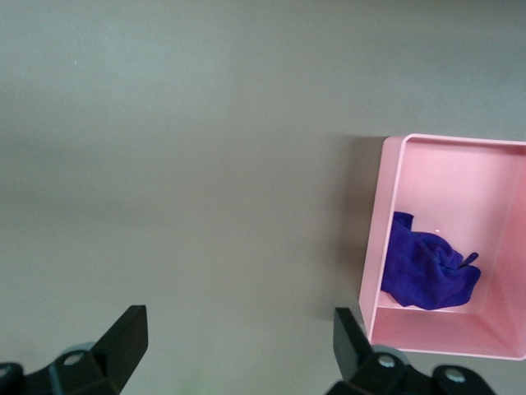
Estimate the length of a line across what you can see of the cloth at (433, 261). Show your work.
Actual span ≈ 12.9 cm
Edges: (425, 308), (438, 235)
Span in the image = √((438 - 425)² + (308 - 235)²) = 74 px
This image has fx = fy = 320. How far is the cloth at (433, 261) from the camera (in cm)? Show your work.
Distance = focal length · actual span / span in the image = 320 · 12.9 / 74 = 55.8 cm
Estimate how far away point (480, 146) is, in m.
0.493
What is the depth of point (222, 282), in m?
0.572
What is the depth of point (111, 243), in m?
0.562
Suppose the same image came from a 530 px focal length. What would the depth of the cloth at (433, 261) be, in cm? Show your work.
Distance = focal length · actual span / span in the image = 530 · 12.9 / 74 = 92.4 cm
